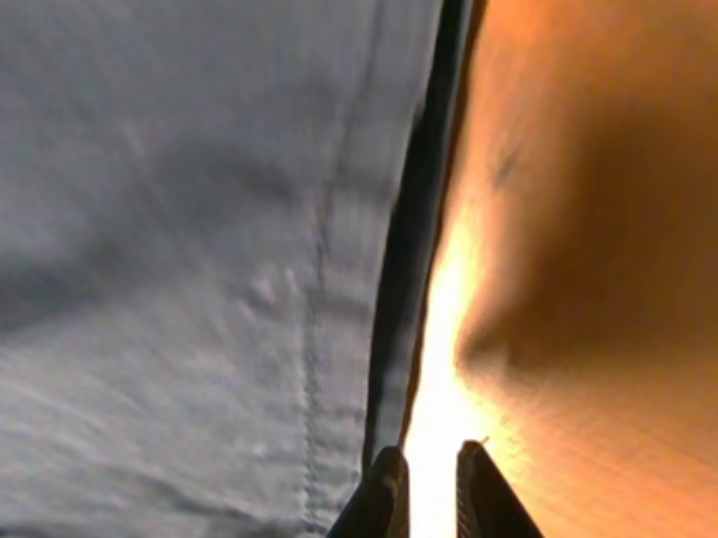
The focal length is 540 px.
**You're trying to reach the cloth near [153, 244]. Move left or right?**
Left.

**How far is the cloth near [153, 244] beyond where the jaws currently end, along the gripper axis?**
3.6 centimetres.

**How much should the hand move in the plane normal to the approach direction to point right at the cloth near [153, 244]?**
Left: 5.9 centimetres / up: 3.3 centimetres.

